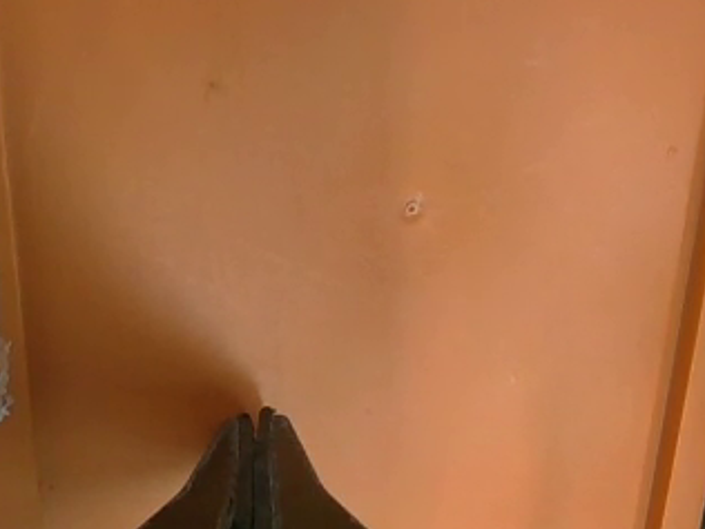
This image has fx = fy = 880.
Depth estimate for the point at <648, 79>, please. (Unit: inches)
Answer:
6.8 inches
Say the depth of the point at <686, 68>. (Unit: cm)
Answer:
17.5 centimeters
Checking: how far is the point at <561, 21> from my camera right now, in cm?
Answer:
16.2 centimeters
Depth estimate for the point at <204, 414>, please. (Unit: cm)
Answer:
14.7 centimeters
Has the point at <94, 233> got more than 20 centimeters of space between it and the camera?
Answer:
no
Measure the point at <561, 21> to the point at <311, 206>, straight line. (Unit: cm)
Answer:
5.6 centimeters
